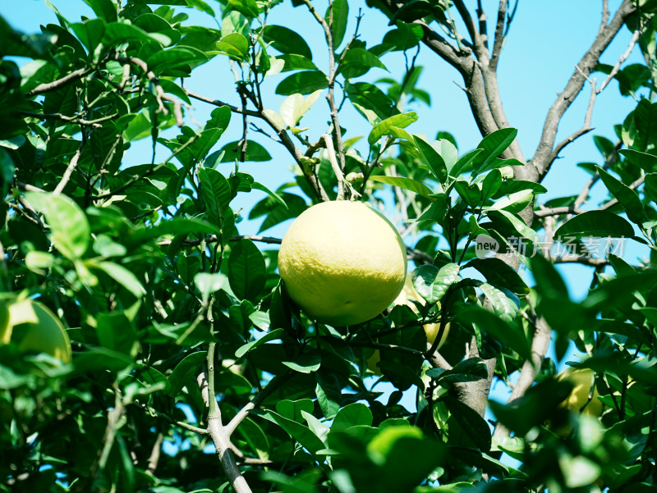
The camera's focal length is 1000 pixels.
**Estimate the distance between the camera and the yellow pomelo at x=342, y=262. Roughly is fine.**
113cm

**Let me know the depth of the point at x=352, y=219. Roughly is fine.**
116cm

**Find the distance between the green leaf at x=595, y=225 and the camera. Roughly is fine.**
128cm

